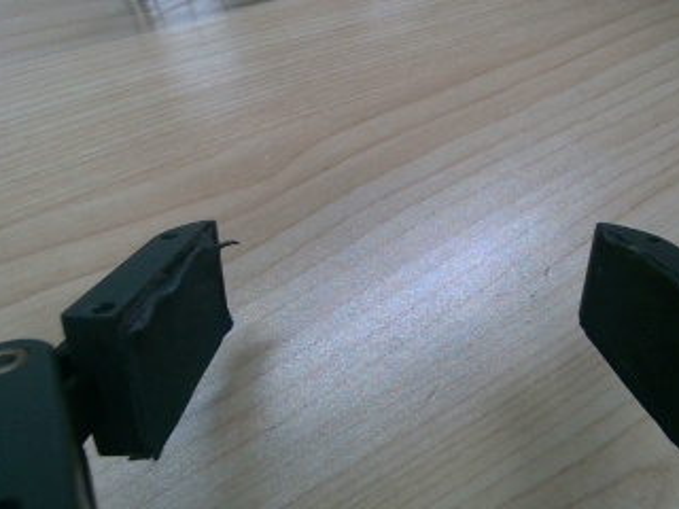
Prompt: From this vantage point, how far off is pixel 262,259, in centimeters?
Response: approx. 13.4 cm

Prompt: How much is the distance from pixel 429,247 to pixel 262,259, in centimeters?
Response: approx. 4.9 cm

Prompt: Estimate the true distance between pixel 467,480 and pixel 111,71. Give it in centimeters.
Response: approx. 17.5 cm

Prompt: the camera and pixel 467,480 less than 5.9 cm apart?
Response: no

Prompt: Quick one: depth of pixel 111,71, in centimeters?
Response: approx. 17.0 cm

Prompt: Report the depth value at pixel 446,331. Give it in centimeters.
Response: approx. 12.4 cm

